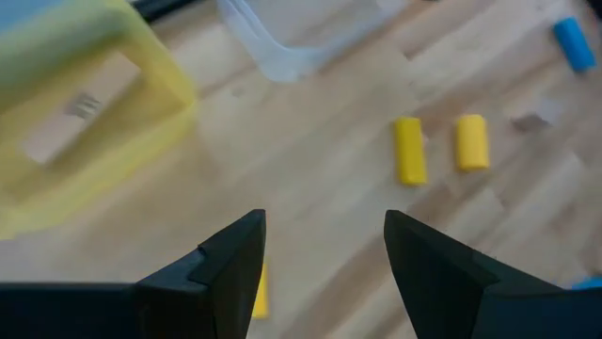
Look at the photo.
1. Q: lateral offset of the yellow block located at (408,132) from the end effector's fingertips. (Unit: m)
Right 0.107 m
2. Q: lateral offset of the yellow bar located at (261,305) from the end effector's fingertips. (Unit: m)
Left 0.049 m
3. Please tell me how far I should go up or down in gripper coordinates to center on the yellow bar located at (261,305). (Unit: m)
Down 0.156 m
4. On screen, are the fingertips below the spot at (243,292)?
No
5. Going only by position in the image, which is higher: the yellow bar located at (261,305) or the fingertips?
The fingertips
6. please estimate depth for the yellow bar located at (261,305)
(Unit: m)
About 0.281 m
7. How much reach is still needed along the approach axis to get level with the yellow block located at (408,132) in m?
About 0.240 m
